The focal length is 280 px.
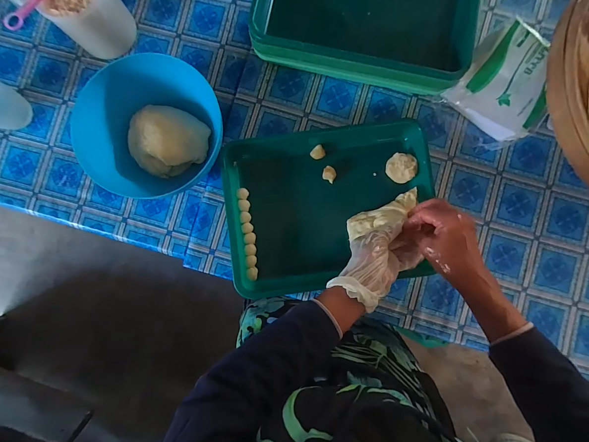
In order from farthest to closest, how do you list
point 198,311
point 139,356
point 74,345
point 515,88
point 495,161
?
point 198,311 → point 139,356 → point 74,345 → point 495,161 → point 515,88

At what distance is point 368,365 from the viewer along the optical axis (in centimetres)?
37.8

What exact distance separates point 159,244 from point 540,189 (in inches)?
28.98

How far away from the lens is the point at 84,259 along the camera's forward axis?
121.7 cm

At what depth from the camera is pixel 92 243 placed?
1.157 m

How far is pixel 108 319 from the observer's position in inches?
46.79

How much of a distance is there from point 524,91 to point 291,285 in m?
0.523

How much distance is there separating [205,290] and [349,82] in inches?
50.64

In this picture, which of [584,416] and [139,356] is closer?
[584,416]

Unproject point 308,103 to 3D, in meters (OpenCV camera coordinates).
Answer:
(0.027, -0.225, 0.531)

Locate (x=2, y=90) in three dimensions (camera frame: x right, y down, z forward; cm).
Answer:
(-53.8, -24.0, 51.0)

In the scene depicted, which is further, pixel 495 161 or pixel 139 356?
pixel 139 356

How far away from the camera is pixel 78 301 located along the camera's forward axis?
1289mm

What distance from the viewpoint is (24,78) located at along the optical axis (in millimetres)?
565

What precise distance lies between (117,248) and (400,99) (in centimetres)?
124.0

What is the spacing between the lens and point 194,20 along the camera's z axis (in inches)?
22.62

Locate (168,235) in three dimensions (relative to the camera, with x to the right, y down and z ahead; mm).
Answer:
(-252, 28, 554)

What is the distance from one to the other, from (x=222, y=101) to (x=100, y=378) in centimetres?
125.5

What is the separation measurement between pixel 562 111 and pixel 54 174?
2.865 ft

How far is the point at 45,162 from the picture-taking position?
1.808 ft

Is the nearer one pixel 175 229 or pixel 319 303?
pixel 319 303

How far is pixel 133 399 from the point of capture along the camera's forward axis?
1198 millimetres

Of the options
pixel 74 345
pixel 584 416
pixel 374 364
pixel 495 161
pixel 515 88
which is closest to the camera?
pixel 584 416
